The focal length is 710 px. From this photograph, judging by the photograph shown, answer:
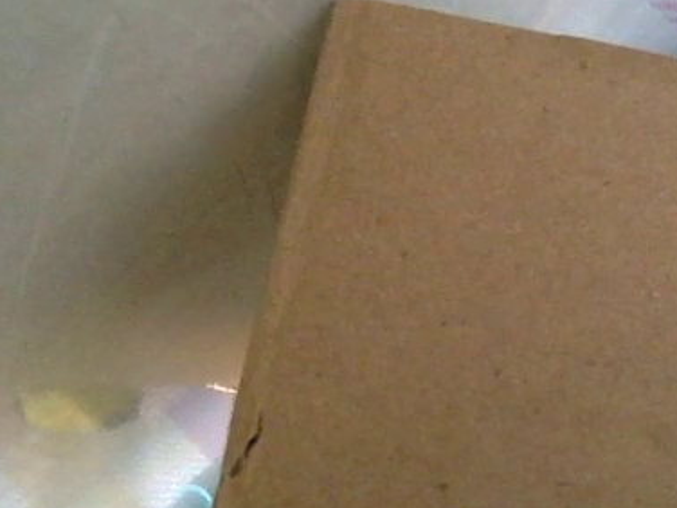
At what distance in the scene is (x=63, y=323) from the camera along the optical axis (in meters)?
0.086

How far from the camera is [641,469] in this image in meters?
0.061

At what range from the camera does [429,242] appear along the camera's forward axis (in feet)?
0.222

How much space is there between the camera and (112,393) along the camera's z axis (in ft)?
0.385

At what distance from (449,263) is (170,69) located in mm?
31

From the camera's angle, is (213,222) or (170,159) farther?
(213,222)

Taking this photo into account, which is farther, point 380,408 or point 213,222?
point 213,222

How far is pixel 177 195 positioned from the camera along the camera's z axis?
0.084 metres

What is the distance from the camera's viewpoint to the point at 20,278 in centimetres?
7.2

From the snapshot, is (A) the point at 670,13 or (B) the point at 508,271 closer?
(B) the point at 508,271

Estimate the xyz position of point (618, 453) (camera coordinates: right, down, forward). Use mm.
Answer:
(25, 18, 61)

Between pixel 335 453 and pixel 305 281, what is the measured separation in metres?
0.016

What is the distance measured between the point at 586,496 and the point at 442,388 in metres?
0.016

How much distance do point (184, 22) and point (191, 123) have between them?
0.014 metres

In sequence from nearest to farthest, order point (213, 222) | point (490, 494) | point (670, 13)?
point (490, 494) < point (213, 222) < point (670, 13)

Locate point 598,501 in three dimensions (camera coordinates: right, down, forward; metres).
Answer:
(0.023, 0.022, 0.060)

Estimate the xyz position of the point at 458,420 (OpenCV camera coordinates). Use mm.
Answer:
(11, 15, 62)

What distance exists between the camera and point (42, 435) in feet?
0.354

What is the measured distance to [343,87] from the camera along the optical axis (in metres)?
0.073

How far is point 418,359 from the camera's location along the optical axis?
0.064 metres

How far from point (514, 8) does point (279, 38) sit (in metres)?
0.068

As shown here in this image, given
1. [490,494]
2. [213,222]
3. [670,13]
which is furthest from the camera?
[670,13]

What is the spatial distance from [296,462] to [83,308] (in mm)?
40
